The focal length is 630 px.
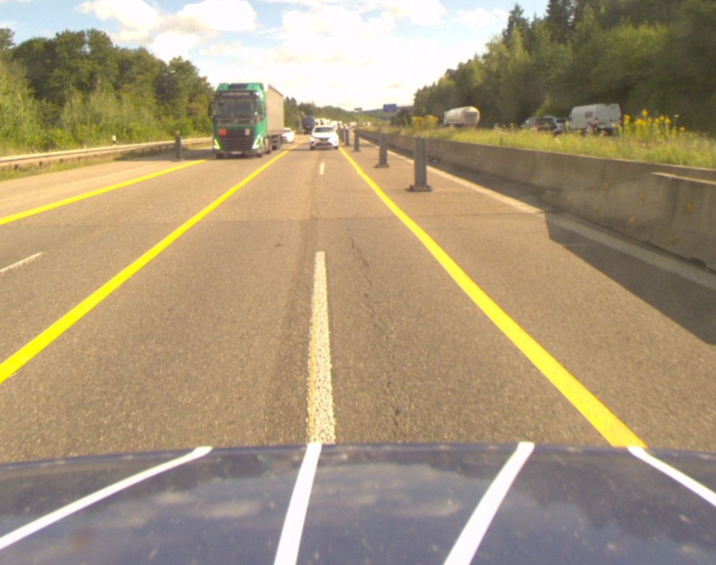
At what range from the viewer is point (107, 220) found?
37.0 feet

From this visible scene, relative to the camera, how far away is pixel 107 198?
48.4 feet

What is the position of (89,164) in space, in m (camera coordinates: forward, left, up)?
(27.16, 12.14, 5.23)

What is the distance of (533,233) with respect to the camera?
9.33 m

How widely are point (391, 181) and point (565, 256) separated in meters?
10.0

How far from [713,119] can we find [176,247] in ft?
150

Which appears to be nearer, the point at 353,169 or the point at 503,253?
the point at 503,253

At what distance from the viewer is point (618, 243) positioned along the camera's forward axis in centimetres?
849

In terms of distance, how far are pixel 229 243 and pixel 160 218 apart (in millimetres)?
3265

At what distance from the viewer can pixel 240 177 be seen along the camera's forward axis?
19.8 meters

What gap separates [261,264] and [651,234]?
4698 millimetres

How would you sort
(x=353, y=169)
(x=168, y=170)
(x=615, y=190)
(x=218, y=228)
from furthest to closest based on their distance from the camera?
(x=168, y=170) → (x=353, y=169) → (x=218, y=228) → (x=615, y=190)

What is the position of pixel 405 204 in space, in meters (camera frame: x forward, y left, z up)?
(12.65, -0.94, 1.60)

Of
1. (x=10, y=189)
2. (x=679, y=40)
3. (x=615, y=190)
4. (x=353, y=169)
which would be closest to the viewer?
(x=615, y=190)

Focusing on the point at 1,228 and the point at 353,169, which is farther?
the point at 353,169

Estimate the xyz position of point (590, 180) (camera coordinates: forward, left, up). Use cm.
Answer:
(1153, -420, 189)

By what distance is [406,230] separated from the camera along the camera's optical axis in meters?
9.73

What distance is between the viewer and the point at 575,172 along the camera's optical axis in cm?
1220

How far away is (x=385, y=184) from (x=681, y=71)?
37.8 metres

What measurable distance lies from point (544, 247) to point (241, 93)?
23.9m

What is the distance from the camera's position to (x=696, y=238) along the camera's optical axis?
700 cm

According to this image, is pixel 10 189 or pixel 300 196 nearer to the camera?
pixel 300 196

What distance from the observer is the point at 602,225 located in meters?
9.12
